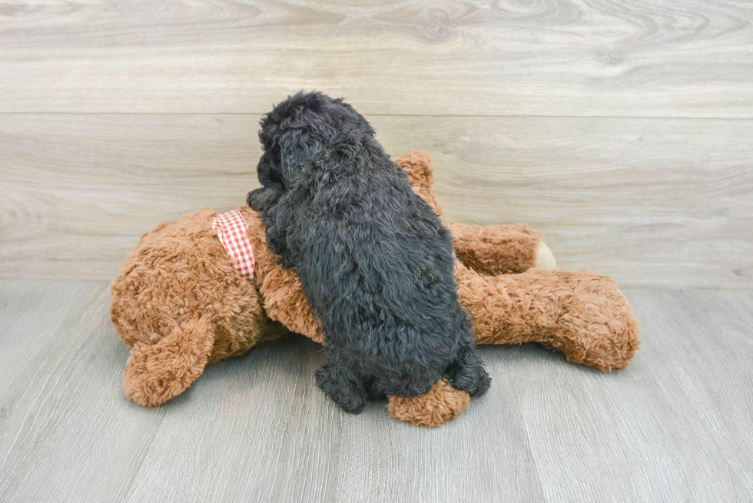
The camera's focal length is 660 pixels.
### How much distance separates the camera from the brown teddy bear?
The estimated depth of the brown teddy bear from the camera is 592 mm.

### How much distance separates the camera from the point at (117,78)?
Seen from the camera, the point at (117,78) lies at a depth of 664 mm.

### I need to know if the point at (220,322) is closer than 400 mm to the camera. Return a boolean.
false

